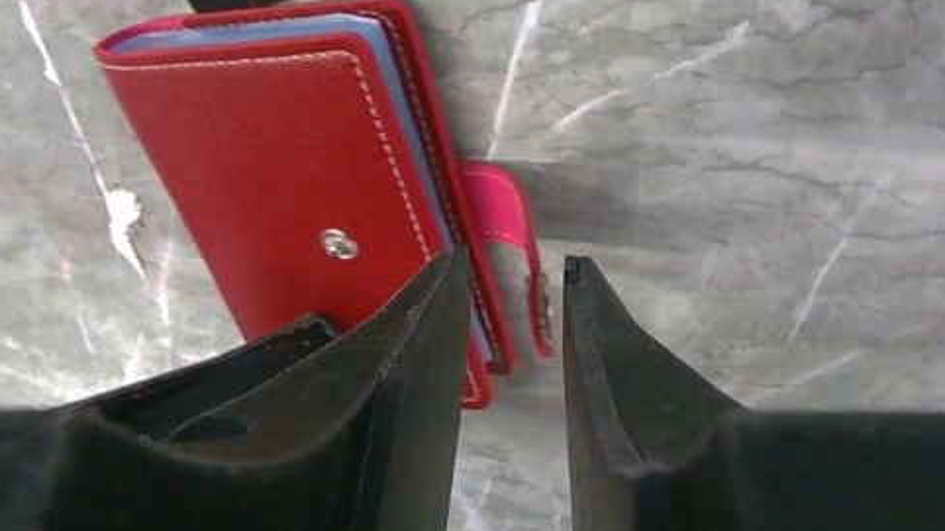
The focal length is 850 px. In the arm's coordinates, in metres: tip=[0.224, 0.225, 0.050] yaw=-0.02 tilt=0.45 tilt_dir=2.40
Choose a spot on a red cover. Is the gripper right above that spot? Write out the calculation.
Red cover: pixel (261, 116)
Spot straight below the gripper: (583, 149)
Offset right in the image ≈ -0.062 m
Offset up in the image ≈ 0.009 m
Image right, in the arm's axes = (cos(yaw), sin(yaw)) = (cos(-0.02), sin(-0.02)) = (1.000, -0.020)
Image up, in the arm's axes = (-sin(yaw), cos(yaw)) = (0.020, 1.000)
Move = offset right × image right + offset up × image up = -0.062 × (1.000, -0.020) + 0.009 × (0.020, 1.000) = (-0.062, 0.010) m
Target = tip + move = (0.224, 0.225) + (-0.062, 0.010) = (0.162, 0.235) m
Length of the move = √((-0.062)² + 0.010²) = 0.063 m
Lined up (within 0.02 m)? 0.063 ≥ 0.02, so no
